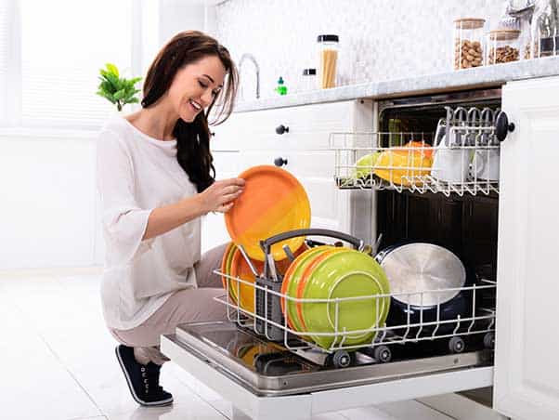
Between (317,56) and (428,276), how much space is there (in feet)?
6.32

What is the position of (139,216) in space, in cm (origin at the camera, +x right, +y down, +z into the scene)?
(-33, 2, 178)

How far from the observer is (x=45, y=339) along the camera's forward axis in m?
2.96

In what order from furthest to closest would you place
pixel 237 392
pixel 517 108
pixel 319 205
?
pixel 319 205
pixel 517 108
pixel 237 392

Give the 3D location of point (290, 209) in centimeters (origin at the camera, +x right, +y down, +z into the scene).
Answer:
(2, 0, 169)

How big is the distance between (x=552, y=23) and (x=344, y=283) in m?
0.98

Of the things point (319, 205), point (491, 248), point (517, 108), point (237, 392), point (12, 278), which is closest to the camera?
point (237, 392)

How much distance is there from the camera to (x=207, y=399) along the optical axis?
2240mm

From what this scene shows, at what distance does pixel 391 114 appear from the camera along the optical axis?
199 cm

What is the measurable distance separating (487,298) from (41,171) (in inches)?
137

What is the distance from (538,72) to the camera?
139 centimetres

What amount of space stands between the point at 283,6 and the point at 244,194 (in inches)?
91.8

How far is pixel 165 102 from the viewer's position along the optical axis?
2086mm

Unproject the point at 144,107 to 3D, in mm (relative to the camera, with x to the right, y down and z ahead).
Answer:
(-384, -291, 2107)

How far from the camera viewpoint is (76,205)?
4.76 m

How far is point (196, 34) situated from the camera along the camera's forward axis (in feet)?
6.70

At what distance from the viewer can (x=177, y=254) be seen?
2.13 metres

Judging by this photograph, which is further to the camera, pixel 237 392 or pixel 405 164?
pixel 405 164

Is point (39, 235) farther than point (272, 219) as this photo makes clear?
Yes

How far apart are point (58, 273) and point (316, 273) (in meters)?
3.59

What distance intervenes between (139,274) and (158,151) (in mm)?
346

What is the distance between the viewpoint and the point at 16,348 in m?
2.81

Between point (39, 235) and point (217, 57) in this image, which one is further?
point (39, 235)
